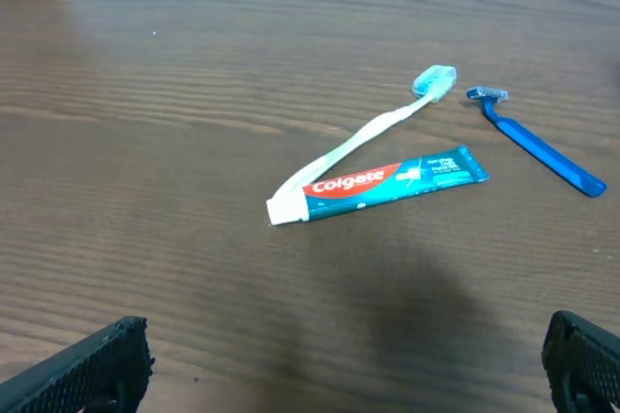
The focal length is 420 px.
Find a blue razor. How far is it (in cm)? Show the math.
Pixel: (538, 156)
Edge pixels: (476, 87), (594, 196)
Size in pixels = √((594 - 476)² + (196 - 87)²) = 161 px
True size ≈ 11.3 cm
Depth = focal length · true size / size in pixels = 420 · 11.3 / 161 = 29.5 cm
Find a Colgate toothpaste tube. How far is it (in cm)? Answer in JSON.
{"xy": [380, 182], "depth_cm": 26.7}
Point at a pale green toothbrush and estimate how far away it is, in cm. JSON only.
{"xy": [367, 132], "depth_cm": 30.9}
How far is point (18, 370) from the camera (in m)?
0.212
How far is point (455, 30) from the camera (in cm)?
41.3
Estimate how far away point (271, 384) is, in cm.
20.4
